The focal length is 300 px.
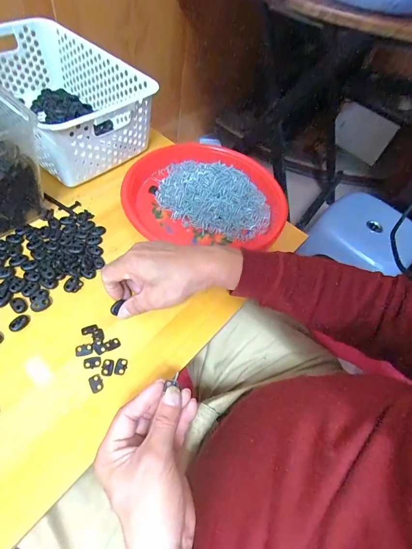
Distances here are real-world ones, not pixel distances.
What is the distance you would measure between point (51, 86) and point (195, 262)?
0.549m

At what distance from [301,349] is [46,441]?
328mm

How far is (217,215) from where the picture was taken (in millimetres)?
473

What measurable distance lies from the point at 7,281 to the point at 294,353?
38.6 cm

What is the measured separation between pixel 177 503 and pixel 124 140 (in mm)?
478

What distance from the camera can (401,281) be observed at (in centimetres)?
32.6

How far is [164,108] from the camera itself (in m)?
1.345

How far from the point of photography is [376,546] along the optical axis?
0.579ft

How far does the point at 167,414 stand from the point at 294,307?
192mm

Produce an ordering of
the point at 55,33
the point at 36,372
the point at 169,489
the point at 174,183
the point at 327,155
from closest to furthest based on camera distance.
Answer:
the point at 169,489
the point at 36,372
the point at 174,183
the point at 55,33
the point at 327,155

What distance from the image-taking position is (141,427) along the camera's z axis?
0.297m

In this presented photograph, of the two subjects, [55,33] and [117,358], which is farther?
[55,33]

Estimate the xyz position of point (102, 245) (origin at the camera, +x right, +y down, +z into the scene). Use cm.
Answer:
(-14.7, -4.1, 43.3)

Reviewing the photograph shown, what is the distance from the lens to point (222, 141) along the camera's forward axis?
1467 millimetres

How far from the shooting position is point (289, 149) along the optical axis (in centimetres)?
143.0

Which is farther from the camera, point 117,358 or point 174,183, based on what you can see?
point 174,183

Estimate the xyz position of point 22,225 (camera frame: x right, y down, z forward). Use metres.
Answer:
(-0.257, -0.068, 0.427)

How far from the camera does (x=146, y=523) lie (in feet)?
0.753

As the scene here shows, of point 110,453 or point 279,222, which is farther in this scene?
point 279,222

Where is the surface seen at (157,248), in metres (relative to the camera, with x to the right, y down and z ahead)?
(-0.055, -0.029, 0.344)

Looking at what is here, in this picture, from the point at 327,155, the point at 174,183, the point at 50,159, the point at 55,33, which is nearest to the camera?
the point at 50,159

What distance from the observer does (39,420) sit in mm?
310

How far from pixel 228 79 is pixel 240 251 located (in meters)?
0.896
